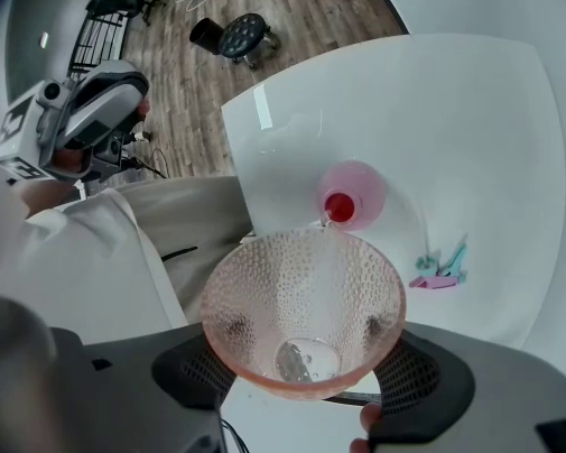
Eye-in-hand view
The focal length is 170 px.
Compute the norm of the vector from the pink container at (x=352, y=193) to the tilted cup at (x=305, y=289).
68 mm

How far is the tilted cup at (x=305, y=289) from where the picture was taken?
98 mm

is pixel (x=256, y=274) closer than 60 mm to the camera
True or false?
False

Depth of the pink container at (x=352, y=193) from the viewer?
103 mm

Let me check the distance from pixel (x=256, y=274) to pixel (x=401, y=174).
227 mm

